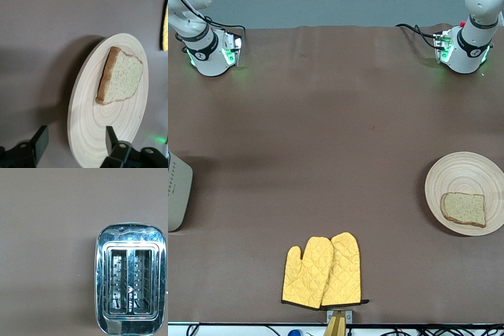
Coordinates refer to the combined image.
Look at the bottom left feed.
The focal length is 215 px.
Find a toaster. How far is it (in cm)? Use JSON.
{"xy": [130, 280], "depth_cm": 46.0}
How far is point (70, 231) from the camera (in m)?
0.63
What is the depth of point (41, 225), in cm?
62.7
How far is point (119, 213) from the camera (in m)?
0.63
